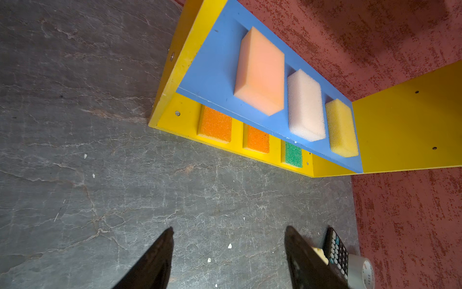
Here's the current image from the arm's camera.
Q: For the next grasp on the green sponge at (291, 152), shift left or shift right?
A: right
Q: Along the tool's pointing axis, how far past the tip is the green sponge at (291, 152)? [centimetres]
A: 33.4 centimeters
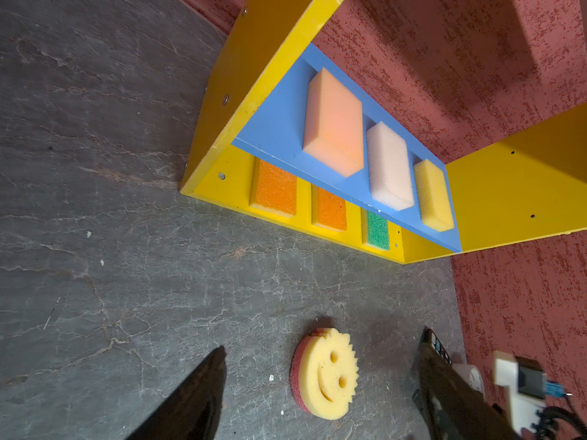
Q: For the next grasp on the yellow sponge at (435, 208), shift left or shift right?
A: right
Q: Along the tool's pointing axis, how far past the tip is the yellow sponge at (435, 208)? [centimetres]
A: 31.5 centimeters
